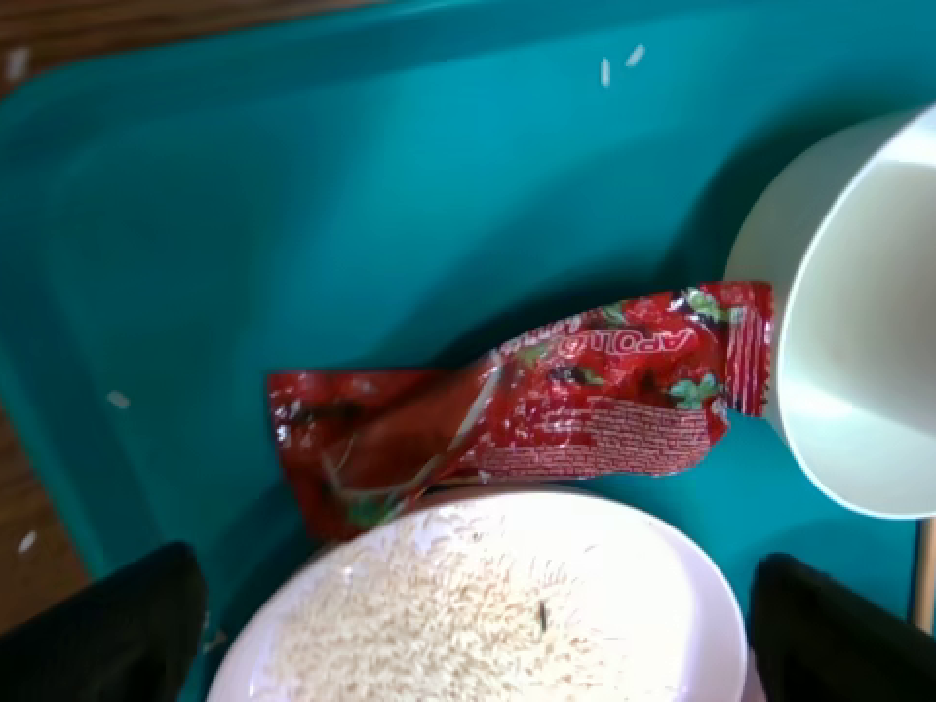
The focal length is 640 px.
Question: Drawing a vertical line through the small white cup at 921,234, how many of the red wrapper at 601,398 and the small white cup at 921,234 lie strictly to its left in the picture: one or none? Answer in JSON.
Answer: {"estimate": "one"}

Question: If a robot used the red wrapper at 601,398's position as its estimate of where the small white cup at 921,234 is, which way would that estimate be off in the image, left or right? Answer in JSON.
Answer: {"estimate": "left"}

